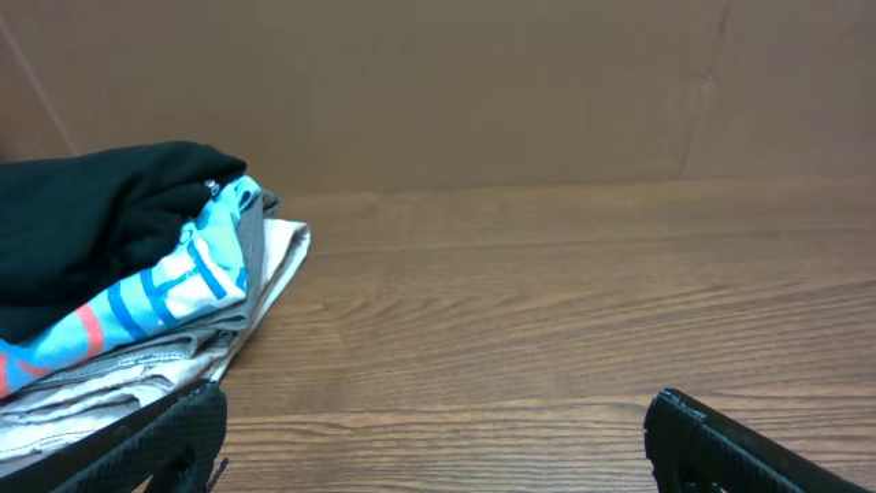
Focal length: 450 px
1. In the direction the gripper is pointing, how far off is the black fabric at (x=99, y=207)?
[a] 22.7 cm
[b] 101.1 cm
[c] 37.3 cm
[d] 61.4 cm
a
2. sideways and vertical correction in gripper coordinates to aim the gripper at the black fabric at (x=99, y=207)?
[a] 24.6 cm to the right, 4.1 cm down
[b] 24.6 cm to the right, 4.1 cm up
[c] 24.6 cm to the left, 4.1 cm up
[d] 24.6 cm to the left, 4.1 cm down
d
